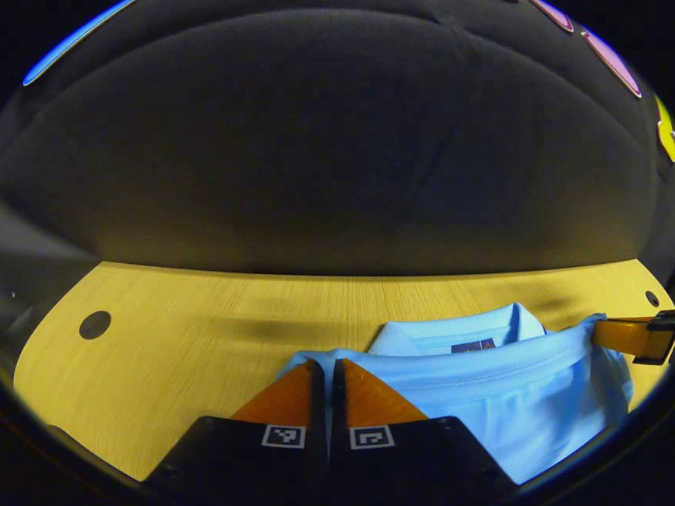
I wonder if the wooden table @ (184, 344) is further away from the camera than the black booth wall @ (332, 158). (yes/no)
Yes.
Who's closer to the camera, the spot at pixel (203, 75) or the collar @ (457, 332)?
spot at pixel (203, 75)
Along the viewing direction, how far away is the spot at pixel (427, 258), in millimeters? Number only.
228
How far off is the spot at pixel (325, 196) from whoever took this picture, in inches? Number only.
6.7
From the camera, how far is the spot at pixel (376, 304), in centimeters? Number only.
23.2
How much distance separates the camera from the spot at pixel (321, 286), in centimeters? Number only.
25.7
